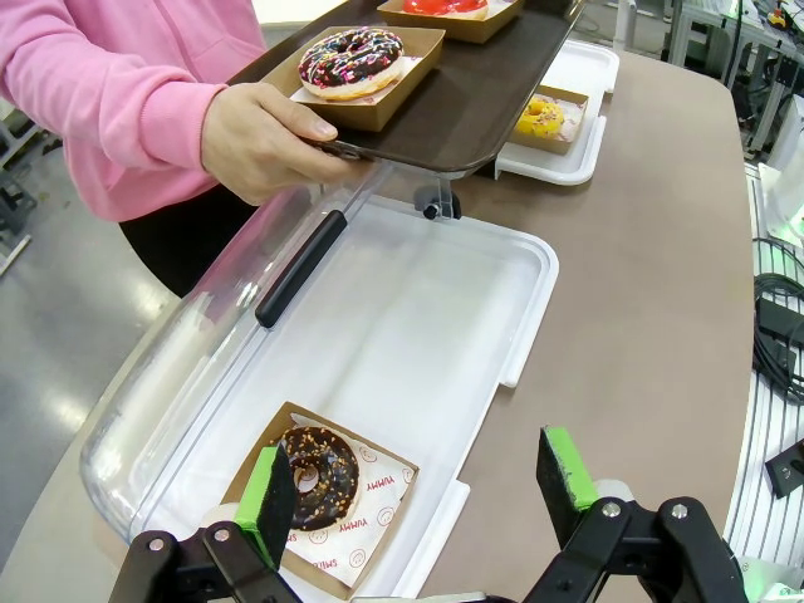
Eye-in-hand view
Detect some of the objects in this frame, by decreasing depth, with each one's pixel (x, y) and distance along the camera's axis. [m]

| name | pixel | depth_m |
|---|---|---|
| white plastic tray | [589, 69] | 0.726 |
| yellow donut | [542, 118] | 0.606 |
| brown cardboard tray | [559, 145] | 0.575 |
| black cable | [782, 376] | 0.500 |
| white plastic tray | [405, 334] | 0.470 |
| brown cardboard tray | [471, 30] | 0.393 |
| brown cardboard tray | [426, 44] | 0.372 |
| chocolate donut | [331, 499] | 0.356 |
| sprinkled donut | [353, 63] | 0.330 |
| clear plastic lid | [155, 417] | 0.260 |

